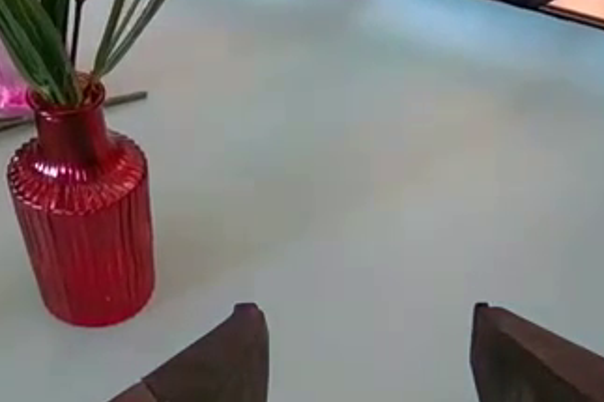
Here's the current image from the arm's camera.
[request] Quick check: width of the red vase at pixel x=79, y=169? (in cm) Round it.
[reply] approx. 5 centimetres
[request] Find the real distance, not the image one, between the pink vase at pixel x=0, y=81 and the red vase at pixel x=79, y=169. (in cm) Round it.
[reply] approx. 19 centimetres
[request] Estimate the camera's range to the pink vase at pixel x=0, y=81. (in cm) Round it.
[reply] approx. 40 centimetres
